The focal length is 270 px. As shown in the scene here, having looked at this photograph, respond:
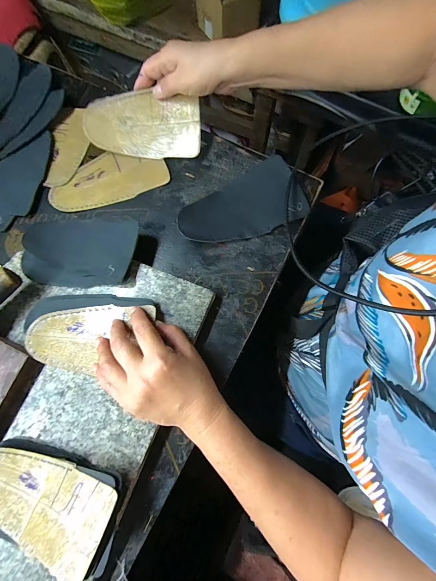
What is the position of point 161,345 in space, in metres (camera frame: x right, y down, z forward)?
(-0.055, 0.054, 0.261)

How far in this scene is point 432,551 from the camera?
0.540 feet

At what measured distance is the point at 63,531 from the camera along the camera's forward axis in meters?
0.253

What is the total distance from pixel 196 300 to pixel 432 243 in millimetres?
228

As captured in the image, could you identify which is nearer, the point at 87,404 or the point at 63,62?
the point at 87,404

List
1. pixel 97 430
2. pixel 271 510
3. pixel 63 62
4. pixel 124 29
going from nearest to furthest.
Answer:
pixel 271 510, pixel 97 430, pixel 124 29, pixel 63 62

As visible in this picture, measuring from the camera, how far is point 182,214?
1.120 feet

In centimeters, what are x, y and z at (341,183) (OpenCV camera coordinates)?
(40.9, -35.6, 88.4)

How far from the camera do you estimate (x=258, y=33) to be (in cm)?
28.0

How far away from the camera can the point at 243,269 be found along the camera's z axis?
0.342 metres

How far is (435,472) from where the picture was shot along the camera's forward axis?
0.176 meters

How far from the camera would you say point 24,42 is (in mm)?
833

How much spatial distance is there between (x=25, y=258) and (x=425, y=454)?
1.410ft

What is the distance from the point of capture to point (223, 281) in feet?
1.118

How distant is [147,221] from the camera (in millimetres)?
364

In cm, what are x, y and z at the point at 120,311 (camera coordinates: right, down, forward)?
(-11.4, 2.5, 31.2)

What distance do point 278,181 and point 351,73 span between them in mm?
129

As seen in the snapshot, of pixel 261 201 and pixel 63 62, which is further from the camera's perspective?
pixel 63 62

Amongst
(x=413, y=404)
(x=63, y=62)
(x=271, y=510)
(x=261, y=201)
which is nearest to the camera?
(x=413, y=404)

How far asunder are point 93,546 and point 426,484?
0.917 ft

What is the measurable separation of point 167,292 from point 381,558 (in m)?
0.306

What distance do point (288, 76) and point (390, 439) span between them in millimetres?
382

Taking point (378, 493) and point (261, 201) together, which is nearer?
point (378, 493)
